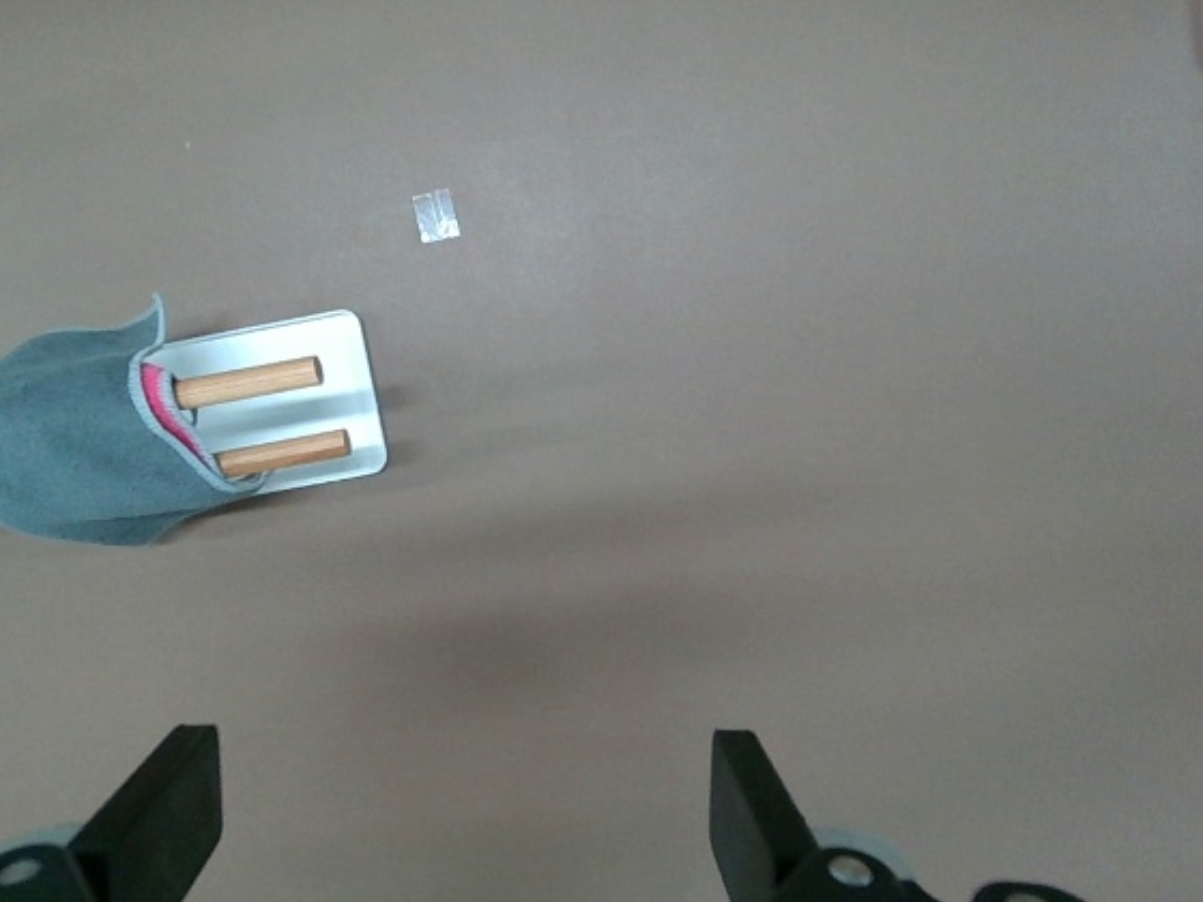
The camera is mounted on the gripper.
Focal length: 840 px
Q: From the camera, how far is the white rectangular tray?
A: 0.534 m.
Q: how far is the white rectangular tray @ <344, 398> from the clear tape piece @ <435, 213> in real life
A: 0.131 m.
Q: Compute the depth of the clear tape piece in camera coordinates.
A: 0.526 m.
